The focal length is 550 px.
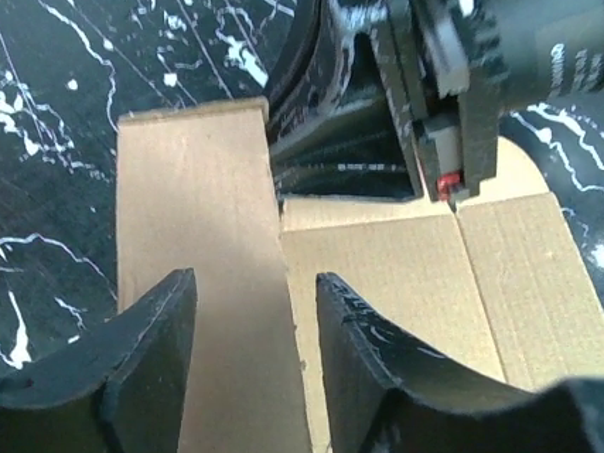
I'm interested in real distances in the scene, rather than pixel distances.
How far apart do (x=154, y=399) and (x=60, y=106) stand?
0.216 m

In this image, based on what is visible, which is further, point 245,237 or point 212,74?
point 212,74

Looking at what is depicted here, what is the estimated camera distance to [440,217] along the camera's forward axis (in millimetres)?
276

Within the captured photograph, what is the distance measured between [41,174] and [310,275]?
0.458ft

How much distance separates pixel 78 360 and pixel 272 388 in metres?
0.072

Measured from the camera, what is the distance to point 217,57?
274 mm

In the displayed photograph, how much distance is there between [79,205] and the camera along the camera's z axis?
0.858ft

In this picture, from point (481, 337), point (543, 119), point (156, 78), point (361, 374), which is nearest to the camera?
point (361, 374)

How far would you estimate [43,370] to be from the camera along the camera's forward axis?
78mm

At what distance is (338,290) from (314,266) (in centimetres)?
14.0

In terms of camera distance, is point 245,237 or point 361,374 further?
point 245,237

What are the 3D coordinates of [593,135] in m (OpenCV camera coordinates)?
(0.151, -0.047, 0.294)

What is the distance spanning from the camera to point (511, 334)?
248 millimetres

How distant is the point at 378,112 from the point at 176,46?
0.144 meters

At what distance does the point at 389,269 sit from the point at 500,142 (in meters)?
0.089

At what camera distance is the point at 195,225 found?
168 mm

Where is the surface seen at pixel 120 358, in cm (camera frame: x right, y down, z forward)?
(-2.8, 2.0, 8.3)

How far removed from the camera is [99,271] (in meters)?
0.261

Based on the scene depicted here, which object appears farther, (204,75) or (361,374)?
(204,75)

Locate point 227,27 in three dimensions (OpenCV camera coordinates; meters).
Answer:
(-0.038, -0.101, 0.276)

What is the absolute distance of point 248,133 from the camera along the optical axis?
7.13 inches

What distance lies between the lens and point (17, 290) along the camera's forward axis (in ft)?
0.838

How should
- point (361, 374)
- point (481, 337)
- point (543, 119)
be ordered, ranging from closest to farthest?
point (361, 374), point (481, 337), point (543, 119)
